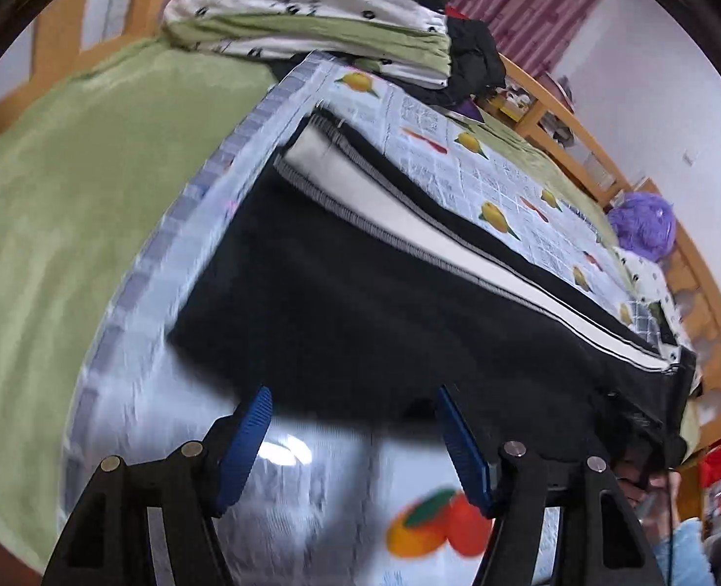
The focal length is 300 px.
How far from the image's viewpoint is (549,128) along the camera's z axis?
5.539 feet

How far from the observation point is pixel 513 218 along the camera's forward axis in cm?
41.9

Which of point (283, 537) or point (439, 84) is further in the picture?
point (439, 84)

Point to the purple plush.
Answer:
(644, 224)

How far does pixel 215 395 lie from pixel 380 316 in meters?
0.112

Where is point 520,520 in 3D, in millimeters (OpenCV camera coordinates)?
(35, 48, 44)

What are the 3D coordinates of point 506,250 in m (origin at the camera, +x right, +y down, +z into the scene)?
(0.166, -0.050, 0.313)

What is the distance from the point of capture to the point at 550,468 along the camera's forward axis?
0.202 ft

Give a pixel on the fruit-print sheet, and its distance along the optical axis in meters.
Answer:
(462,177), 0.409 meters

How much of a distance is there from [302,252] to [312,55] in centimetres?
48.5

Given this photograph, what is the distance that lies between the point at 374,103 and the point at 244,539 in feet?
1.876

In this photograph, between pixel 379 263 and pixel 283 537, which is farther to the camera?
pixel 379 263

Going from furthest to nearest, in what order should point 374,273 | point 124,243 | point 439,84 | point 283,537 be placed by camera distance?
1. point 439,84
2. point 374,273
3. point 124,243
4. point 283,537

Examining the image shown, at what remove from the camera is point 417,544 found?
0.124 m

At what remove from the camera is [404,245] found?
244 millimetres

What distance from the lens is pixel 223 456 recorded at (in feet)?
0.215

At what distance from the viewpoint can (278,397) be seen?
14.3cm

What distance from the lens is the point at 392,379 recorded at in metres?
0.174

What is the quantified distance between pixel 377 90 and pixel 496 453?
1.876 feet
